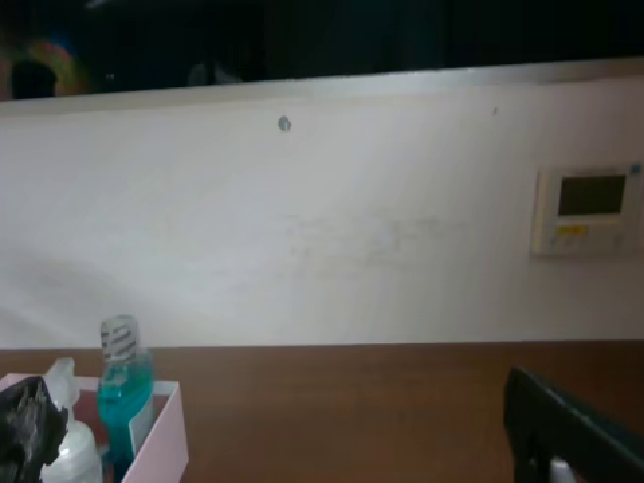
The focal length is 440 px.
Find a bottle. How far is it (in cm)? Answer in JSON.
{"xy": [125, 401], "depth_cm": 36.2}
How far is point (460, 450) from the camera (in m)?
0.446
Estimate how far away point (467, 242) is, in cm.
61.8
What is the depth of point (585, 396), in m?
0.517
